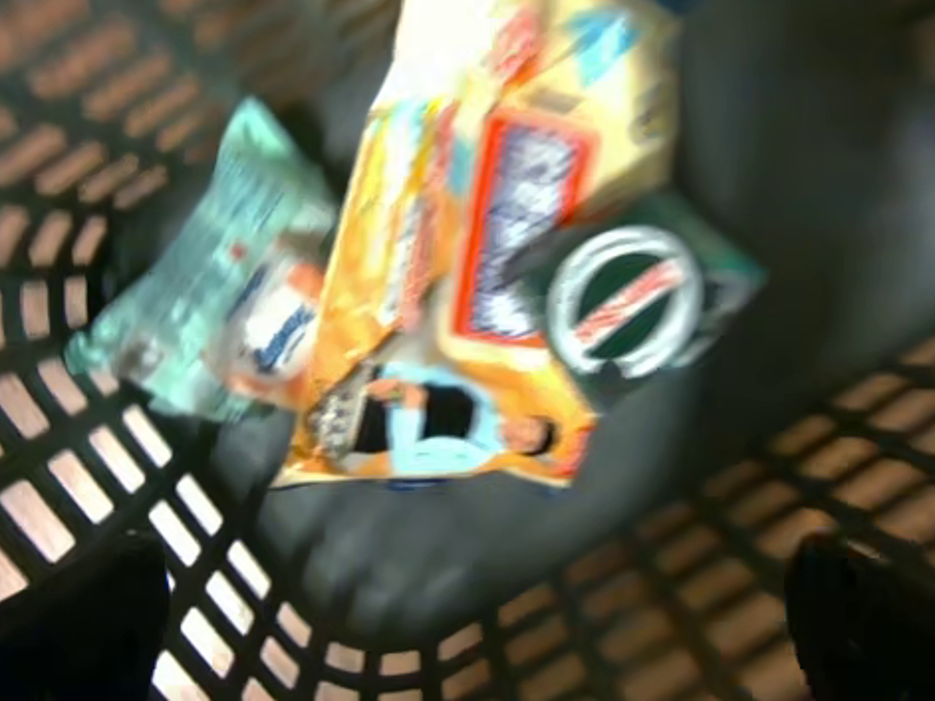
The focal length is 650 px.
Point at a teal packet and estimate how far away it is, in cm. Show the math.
Pixel: (265, 203)
Edges: (151, 391), (313, 166)
Apparent span = √((313 - 151)² + (391 - 166)²) = 277 px
Physical span ≈ 10.6 cm
Depth = focal length × physical span / apparent span = 650 × 10.6 / 277 = 24.9 cm
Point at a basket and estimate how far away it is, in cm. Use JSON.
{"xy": [892, 145], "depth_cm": 29.0}
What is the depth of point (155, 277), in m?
0.232
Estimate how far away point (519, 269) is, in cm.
24.1
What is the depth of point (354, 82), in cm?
26.2
